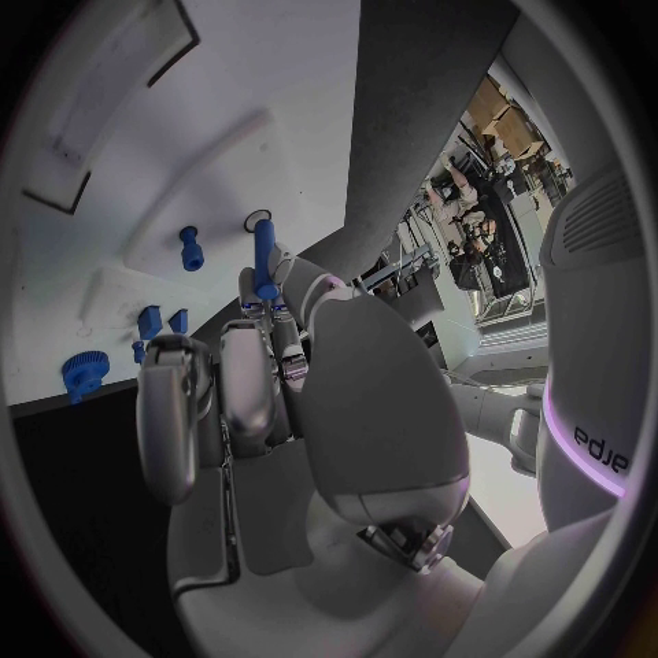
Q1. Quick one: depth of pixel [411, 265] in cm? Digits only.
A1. 136.7

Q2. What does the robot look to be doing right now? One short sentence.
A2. The robot hand seems to be picking up or placing a part on the table.

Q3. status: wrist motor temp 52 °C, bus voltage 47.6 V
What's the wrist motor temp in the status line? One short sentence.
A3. The wrist motor temp is 52 °C.

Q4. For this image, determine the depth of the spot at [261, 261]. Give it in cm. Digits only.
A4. 11.1

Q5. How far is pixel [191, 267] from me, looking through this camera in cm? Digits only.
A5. 9.1

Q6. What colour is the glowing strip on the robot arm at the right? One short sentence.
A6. The glowing strip is purple.

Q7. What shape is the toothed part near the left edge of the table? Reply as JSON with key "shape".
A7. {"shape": "round gear"}

